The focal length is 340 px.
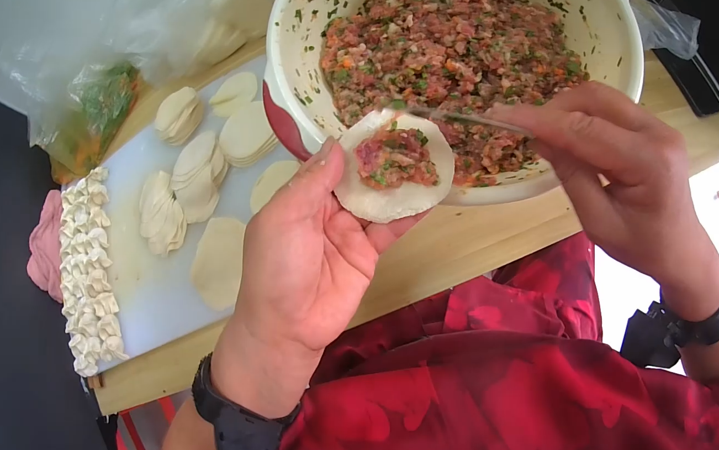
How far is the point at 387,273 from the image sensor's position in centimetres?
32.8

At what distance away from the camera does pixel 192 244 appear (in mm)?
364

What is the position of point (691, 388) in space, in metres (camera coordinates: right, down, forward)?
(0.218, 0.105, 0.123)

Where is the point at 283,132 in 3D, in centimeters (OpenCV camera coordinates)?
(-6.0, -7.1, 25.2)

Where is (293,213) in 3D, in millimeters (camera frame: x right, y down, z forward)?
(-34, -6, 171)

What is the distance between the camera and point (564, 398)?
155 millimetres

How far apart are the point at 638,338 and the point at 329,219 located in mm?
229

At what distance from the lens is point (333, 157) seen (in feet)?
0.618

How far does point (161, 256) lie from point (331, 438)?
303 mm

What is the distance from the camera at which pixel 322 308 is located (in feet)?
0.595

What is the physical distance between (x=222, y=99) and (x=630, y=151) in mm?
427

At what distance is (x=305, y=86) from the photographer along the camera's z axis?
281 millimetres

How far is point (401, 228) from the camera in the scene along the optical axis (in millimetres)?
200

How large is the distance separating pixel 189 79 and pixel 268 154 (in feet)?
0.809

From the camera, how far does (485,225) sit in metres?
0.312

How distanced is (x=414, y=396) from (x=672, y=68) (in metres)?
0.531

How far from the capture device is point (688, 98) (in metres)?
0.271
